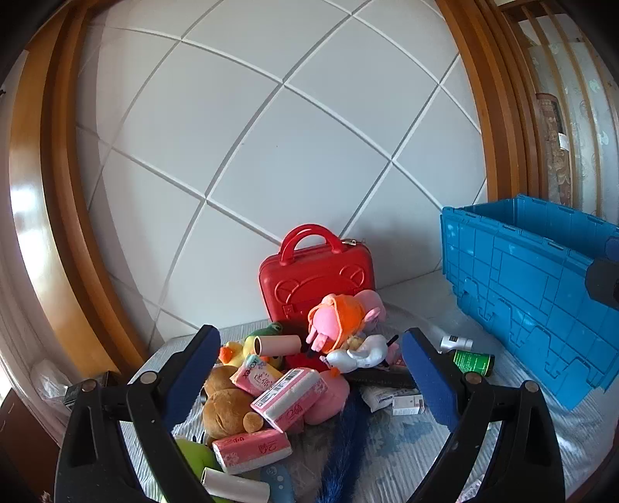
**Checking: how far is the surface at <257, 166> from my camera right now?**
The surface at <257, 166> is at a depth of 64.3 centimeters.

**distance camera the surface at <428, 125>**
The surface at <428, 125> sits 67.0 centimeters from the camera.

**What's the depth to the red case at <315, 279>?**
The red case at <315, 279> appears at a camera distance of 57.8 centimeters.

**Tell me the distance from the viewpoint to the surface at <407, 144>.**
The distance between the lens and the surface at <407, 144> is 68.6 centimeters.

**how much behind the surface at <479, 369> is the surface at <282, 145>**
From the viewpoint, the surface at <282, 145> is farther than the surface at <479, 369> by approximately 27.0 centimeters.

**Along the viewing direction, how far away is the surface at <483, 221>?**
The surface at <483, 221> is at a depth of 40.7 centimeters.

